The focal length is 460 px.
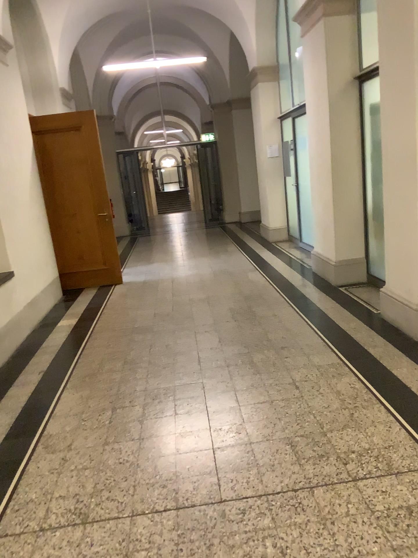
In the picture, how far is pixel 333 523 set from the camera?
6.13ft

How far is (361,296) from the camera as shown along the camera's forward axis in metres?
4.59

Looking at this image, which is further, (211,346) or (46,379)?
(211,346)

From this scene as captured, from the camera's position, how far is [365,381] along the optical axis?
2.97m

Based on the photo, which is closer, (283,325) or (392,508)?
(392,508)

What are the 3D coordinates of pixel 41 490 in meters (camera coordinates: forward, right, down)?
(2.28, -0.83, 1.05)

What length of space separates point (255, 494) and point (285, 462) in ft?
0.87

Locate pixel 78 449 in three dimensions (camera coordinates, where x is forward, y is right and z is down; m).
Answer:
(2.58, -0.73, 0.96)

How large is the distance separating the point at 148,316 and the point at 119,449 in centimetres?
239

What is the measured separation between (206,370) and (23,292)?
231cm

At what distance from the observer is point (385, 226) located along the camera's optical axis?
380 centimetres

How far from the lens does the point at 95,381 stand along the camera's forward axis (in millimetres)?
3424

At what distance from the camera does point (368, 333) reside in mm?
3758

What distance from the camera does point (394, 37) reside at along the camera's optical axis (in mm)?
3307

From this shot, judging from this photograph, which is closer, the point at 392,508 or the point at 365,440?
the point at 392,508

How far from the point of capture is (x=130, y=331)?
4453 mm

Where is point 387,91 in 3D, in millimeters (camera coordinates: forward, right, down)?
(3482, 1336, -1395)

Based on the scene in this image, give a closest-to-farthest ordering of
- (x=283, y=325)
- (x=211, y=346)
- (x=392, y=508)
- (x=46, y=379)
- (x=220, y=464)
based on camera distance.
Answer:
(x=392, y=508)
(x=220, y=464)
(x=46, y=379)
(x=211, y=346)
(x=283, y=325)

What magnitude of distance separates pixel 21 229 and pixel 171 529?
12.3ft

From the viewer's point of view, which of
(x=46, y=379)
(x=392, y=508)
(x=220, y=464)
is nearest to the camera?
(x=392, y=508)

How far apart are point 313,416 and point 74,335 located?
265cm

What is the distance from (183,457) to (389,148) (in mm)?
2741

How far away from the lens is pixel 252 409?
9.15 feet
